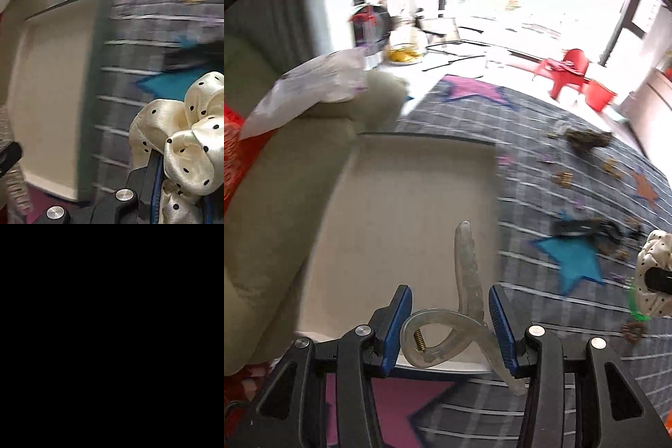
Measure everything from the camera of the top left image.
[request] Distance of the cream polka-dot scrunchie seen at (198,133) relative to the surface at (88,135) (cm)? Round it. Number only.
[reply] 23
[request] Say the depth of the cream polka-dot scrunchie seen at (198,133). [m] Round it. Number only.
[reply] 0.08
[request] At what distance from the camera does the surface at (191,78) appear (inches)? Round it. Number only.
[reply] 10
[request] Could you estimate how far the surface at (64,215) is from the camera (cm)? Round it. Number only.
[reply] 8
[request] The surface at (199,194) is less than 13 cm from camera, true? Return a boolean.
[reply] True
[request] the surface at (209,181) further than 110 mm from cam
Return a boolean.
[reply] False
